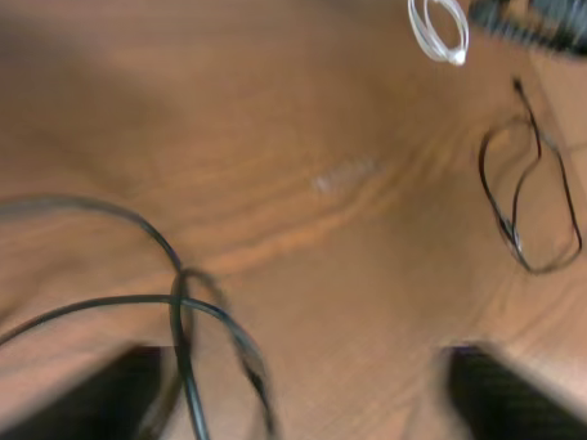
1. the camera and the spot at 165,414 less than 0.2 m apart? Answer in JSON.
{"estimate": false}
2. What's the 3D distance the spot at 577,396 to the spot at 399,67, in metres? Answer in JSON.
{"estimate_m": 0.496}
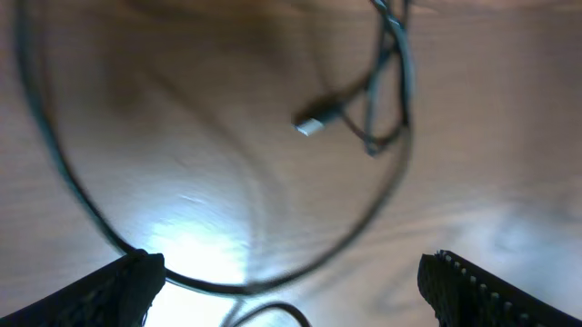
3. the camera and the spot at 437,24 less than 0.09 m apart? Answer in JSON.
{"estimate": false}
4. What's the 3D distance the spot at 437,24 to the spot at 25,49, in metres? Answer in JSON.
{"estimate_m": 0.259}
